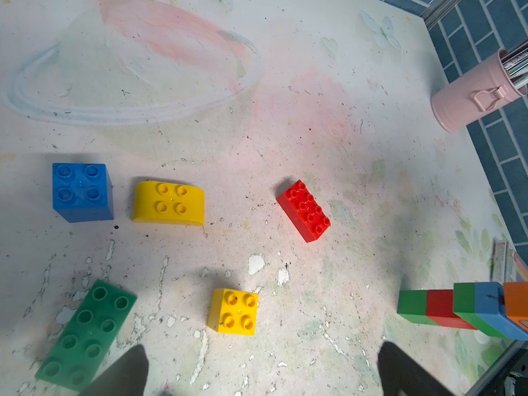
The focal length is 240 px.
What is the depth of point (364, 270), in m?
0.31
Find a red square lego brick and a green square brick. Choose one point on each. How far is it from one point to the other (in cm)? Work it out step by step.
Red square lego brick: at (441, 298), depth ≈ 27.9 cm
Green square brick: at (464, 289), depth ≈ 25.6 cm
Difference across the image ≈ 1.8 cm
Depth difference = 27.9 - 25.6 = 2.3 cm
Total distance = sqrt(difference across the image^2 + depth difference^2) = sqrt(1.8^2 + 2.3^2) = 2.9 cm
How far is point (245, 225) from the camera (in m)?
0.26
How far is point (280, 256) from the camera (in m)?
0.27
